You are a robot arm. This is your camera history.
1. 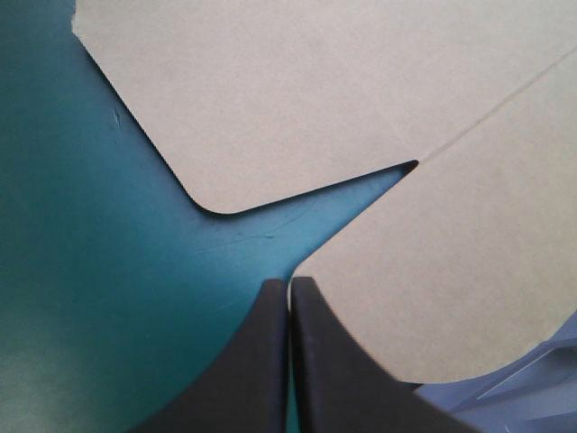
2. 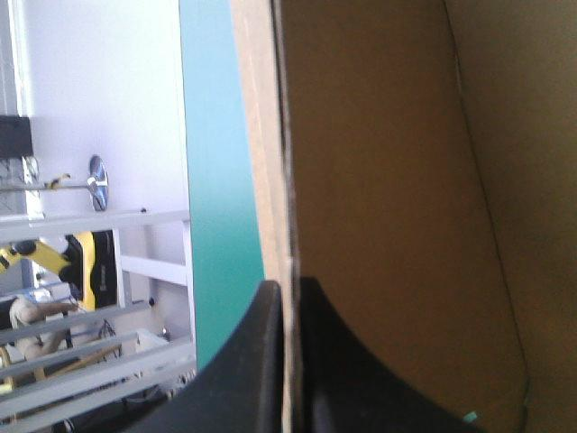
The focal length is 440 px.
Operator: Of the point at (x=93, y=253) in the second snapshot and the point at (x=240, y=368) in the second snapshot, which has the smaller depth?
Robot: the point at (x=240, y=368) in the second snapshot
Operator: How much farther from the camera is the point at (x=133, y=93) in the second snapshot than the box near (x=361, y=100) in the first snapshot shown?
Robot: 238.8 centimetres
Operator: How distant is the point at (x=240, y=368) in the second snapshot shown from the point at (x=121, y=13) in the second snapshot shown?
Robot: about 297.4 centimetres
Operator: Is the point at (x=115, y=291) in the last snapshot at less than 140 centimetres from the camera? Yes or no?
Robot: no
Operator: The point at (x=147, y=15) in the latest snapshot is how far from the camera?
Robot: about 242.8 centimetres
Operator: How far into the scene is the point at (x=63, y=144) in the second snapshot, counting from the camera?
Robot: about 360.2 centimetres
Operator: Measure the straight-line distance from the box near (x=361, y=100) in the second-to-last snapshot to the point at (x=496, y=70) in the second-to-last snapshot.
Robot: about 7.6 centimetres
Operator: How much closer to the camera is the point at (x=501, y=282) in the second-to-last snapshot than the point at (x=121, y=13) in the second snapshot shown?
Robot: 246.4 centimetres
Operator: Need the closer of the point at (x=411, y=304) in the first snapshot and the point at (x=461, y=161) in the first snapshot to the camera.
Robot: the point at (x=411, y=304) in the first snapshot
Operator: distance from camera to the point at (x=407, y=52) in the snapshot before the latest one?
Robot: about 23.1 centimetres
